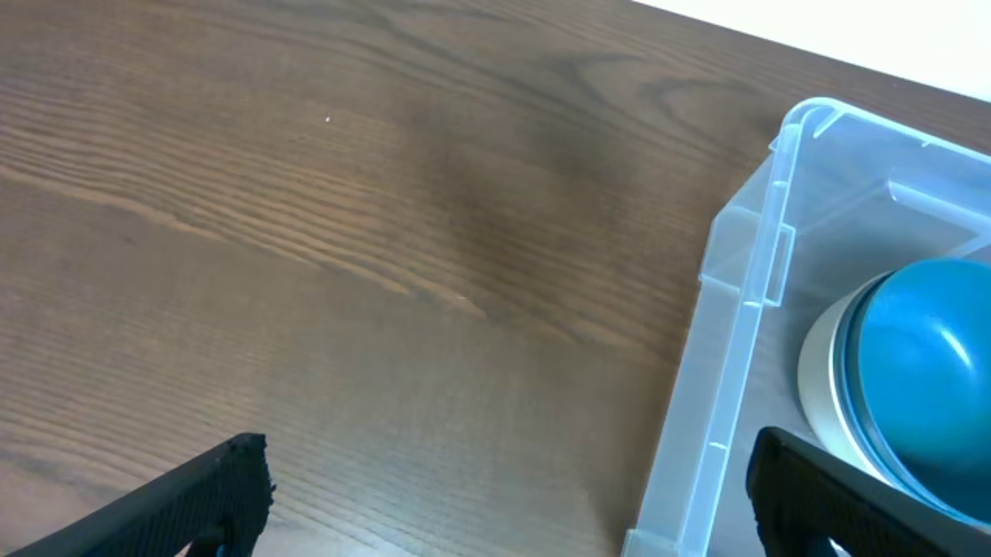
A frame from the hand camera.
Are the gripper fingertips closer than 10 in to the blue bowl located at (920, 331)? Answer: Nope.
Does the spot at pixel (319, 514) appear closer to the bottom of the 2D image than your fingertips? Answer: Yep.
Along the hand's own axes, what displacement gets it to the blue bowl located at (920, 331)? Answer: Right by 12.7 in, down by 5.1 in, forward by 10.0 in.
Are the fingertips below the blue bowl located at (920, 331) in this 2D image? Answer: Yep.
